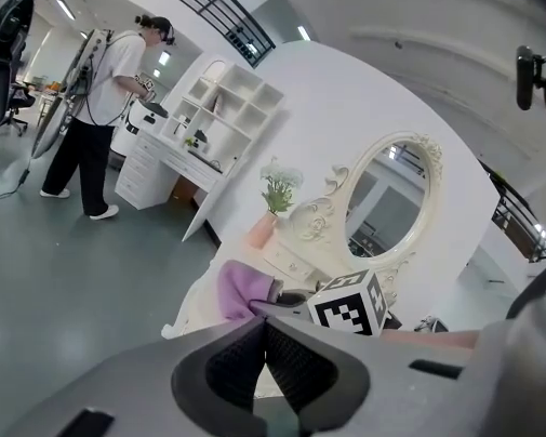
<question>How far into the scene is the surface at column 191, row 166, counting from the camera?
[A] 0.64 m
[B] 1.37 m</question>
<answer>[B] 1.37 m</answer>
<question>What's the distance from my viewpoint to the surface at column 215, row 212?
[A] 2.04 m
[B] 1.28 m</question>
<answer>[A] 2.04 m</answer>
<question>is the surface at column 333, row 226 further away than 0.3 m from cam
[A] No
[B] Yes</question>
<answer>[B] Yes</answer>
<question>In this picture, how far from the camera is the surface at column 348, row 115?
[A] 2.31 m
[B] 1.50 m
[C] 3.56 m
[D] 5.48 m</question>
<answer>[B] 1.50 m</answer>
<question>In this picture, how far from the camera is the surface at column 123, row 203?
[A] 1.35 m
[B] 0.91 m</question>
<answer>[A] 1.35 m</answer>
